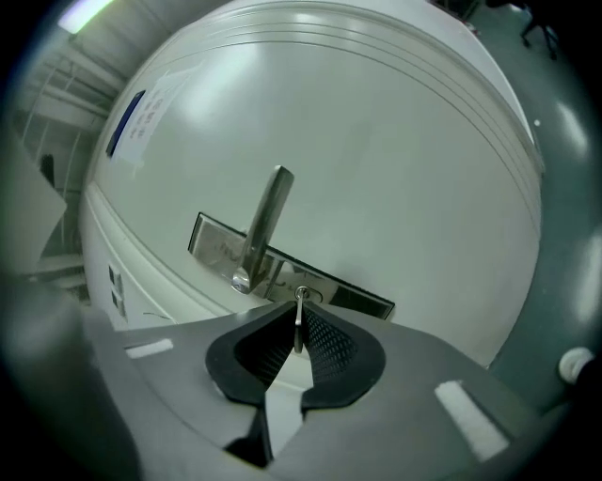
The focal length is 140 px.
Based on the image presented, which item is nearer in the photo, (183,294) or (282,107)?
(282,107)

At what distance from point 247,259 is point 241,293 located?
3.83 inches

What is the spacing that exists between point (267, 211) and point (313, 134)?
13.9 cm

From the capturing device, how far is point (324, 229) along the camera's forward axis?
18.1 cm

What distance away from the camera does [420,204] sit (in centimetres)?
16.6

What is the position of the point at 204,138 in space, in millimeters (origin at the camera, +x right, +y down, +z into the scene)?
(-166, -172, 187)

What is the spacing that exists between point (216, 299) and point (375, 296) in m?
0.247

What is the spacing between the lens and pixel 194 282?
20.6 centimetres

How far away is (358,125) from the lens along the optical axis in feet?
0.546

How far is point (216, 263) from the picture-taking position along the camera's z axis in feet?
0.627

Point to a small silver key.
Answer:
(299, 318)

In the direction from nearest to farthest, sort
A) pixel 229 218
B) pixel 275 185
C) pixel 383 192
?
pixel 275 185 → pixel 383 192 → pixel 229 218

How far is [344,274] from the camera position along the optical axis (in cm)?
18.3

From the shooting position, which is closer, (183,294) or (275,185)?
(275,185)

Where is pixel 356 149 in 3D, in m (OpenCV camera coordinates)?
(0.076, -0.122, 0.170)

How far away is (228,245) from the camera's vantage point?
18.7 cm

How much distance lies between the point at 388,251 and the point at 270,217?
160 mm

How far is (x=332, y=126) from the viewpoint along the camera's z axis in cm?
17.0
